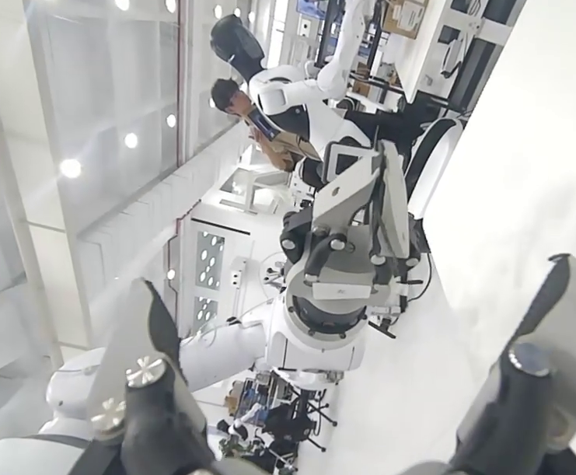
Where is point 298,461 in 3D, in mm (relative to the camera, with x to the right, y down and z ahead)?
(192, 2790, 4179)

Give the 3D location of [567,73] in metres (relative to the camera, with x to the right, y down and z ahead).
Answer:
(0.258, -0.150, 0.292)

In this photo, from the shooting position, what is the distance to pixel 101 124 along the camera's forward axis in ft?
15.214

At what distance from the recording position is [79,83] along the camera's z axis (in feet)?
14.030

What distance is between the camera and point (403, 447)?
194.4 centimetres

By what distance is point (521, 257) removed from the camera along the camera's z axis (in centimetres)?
28.4

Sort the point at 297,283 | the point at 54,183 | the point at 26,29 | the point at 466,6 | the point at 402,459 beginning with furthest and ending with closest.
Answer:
the point at 54,183
the point at 26,29
the point at 466,6
the point at 402,459
the point at 297,283

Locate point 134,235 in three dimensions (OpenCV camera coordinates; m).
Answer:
(-1.997, -0.017, 5.196)

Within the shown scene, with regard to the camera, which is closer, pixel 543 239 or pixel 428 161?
pixel 543 239

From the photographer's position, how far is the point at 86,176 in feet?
15.122

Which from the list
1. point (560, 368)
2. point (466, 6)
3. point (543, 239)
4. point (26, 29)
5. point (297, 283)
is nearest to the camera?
point (560, 368)

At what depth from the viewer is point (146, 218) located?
5296mm

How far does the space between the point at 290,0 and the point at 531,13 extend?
19.247 feet

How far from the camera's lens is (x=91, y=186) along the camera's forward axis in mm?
4697

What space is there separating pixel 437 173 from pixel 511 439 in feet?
5.509

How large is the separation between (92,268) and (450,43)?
4.544 m

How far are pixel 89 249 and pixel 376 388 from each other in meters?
3.738

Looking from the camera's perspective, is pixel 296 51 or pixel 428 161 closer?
pixel 428 161

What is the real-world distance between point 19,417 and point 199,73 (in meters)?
5.063

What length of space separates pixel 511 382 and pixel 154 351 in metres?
0.084

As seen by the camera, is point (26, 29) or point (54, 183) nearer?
point (26, 29)

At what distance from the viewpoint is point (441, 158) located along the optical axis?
5.029ft

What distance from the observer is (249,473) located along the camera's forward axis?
61 mm
